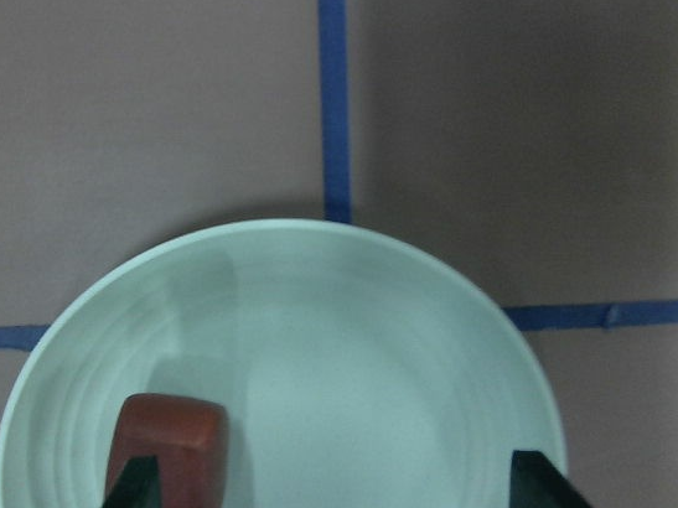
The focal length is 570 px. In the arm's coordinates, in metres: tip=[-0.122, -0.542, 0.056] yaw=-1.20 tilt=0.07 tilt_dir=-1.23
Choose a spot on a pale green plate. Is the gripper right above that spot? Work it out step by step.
Pale green plate: at (379, 390)
Where the gripper would land: (309, 398)
Gap right in the picture: about 0.027 m
Gap up in the picture: about 0.002 m
Picture right, in the arm's axes = (cos(yaw), sin(yaw)) = (cos(-1.20), sin(-1.20)) = (0.362, -0.932)
Picture up, in the arm's axes = (-sin(yaw), cos(yaw)) = (0.932, 0.362)
Move = gap right * picture right + gap up * picture up = 0.027 * (0.362, -0.932) + 0.002 * (0.932, 0.362) = (0.012, -0.024) m
Target = tip + move = (-0.122, -0.542) + (0.012, -0.024) = (-0.110, -0.566) m
Length of the move = sqrt(0.012^2 + (-0.024)^2) = 0.027 m
Lined up (within 0.02 m)? 0.027 >= 0.02, so no
